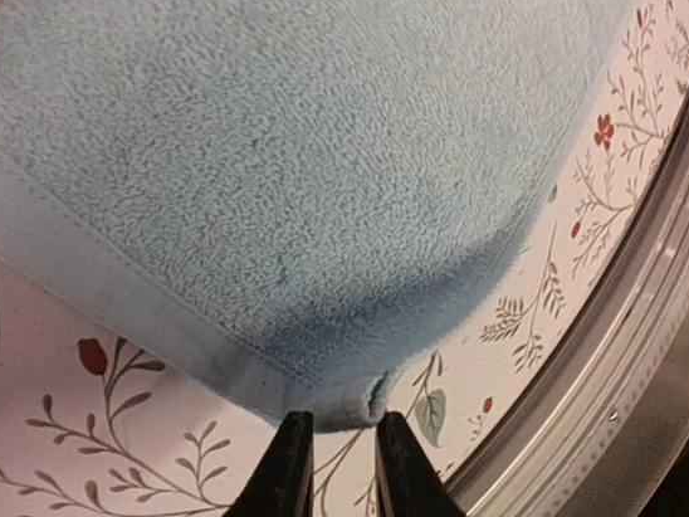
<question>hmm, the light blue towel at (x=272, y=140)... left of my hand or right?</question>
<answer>Left</answer>
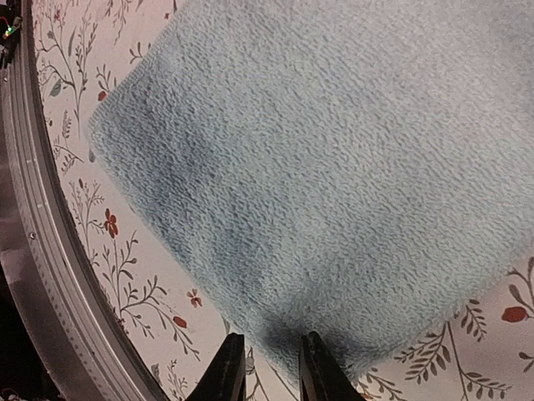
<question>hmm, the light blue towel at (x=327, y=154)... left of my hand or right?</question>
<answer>Right</answer>
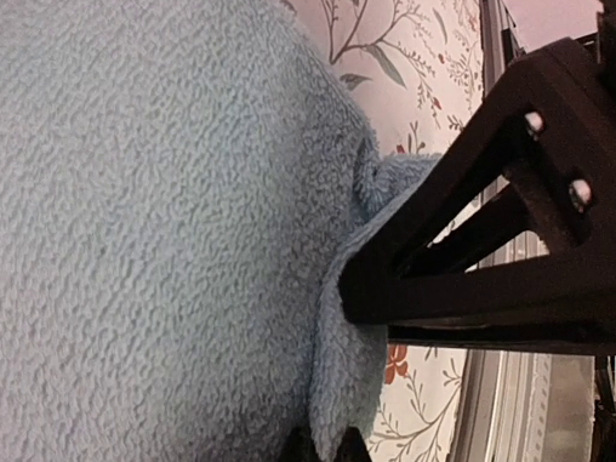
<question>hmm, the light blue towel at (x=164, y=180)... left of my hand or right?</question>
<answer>Left</answer>
